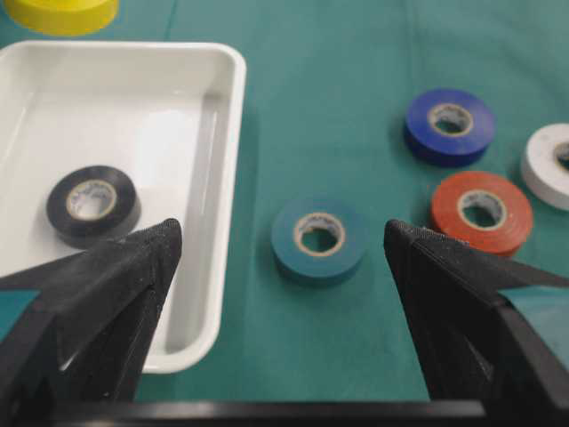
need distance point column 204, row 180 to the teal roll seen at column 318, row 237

Close to 10.8 cm.

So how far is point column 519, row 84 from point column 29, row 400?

I get 53.7 cm.

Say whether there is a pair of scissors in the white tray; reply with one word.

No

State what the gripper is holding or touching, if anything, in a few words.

Nothing; the gripper is empty.

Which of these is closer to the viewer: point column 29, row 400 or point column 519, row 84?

Point column 29, row 400 is closer.

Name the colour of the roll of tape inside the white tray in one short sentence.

The roll of tape in the tray is black.

